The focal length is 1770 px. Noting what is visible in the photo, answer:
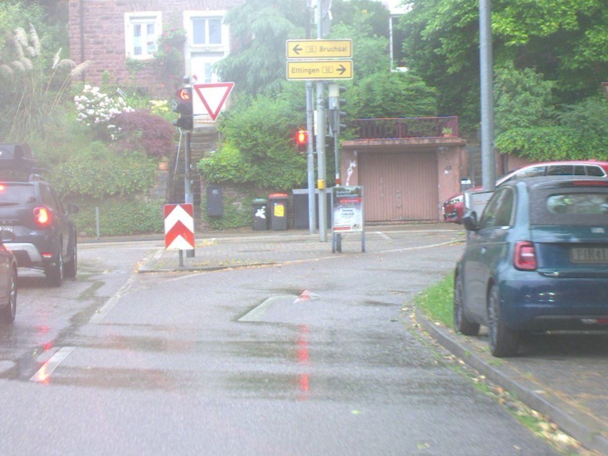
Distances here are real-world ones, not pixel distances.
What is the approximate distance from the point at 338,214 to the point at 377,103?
16295 mm

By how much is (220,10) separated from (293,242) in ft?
79.0

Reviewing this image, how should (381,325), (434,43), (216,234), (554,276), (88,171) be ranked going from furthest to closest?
1. (434,43)
2. (88,171)
3. (381,325)
4. (216,234)
5. (554,276)

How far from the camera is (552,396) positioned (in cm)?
1207

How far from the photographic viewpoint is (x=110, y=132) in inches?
2114

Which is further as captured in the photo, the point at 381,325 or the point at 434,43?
the point at 434,43

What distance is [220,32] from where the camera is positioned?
59479mm

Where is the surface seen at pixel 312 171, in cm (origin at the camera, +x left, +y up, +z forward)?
(-25, 164, 5177)

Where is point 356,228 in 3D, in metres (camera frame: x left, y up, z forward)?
(-1.00, -0.02, 33.78)

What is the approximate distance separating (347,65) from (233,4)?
877 inches

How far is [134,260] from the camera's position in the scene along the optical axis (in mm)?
29577

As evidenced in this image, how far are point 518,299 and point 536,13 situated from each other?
3903cm

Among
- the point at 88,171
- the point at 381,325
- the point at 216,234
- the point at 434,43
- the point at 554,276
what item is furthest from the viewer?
the point at 434,43

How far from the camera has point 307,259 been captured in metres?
31.2

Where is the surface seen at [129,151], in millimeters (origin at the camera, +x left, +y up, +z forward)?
(5172, 2248, 52131)

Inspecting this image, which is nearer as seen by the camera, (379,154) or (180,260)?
(180,260)

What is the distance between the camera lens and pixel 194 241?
97.1 feet

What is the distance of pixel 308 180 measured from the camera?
5174cm

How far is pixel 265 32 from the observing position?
59253mm

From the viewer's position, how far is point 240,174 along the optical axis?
51507 mm

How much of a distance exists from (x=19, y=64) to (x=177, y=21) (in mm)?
7948

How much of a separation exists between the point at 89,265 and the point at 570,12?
2640 centimetres
